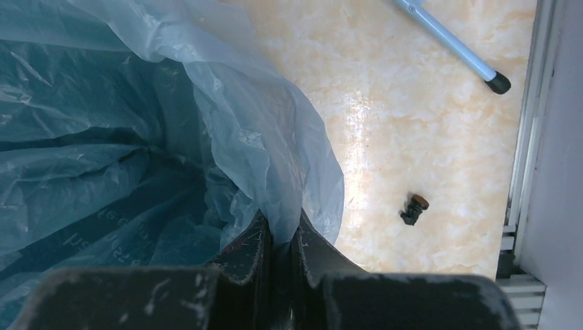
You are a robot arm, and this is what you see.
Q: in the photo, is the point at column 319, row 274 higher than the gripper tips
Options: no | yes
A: no
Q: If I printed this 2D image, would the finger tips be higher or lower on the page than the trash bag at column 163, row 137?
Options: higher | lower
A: lower
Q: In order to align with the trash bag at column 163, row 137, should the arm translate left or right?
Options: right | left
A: left
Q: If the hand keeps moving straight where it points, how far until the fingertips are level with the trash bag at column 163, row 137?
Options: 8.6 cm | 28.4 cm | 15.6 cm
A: 15.6 cm
